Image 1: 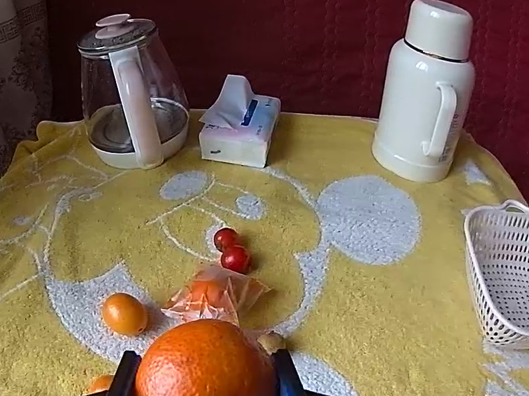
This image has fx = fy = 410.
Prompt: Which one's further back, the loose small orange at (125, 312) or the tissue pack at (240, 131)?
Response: the tissue pack

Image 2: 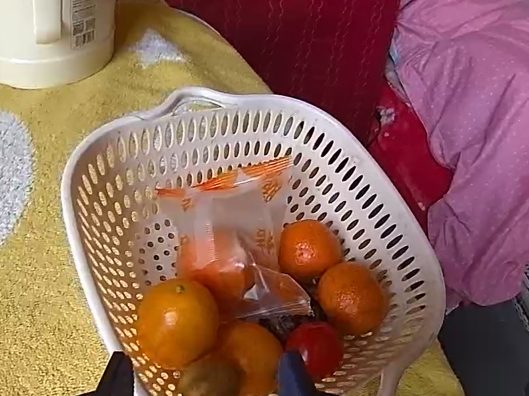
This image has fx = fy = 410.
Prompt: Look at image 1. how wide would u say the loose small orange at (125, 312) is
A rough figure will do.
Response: roughly 0.05 meters

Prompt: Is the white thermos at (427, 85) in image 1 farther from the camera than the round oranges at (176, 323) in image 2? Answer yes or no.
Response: yes

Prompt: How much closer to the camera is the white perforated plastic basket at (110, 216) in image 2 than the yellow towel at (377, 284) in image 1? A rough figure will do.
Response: 0.18 meters

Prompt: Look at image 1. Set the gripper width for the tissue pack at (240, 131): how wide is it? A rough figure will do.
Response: roughly 0.10 meters

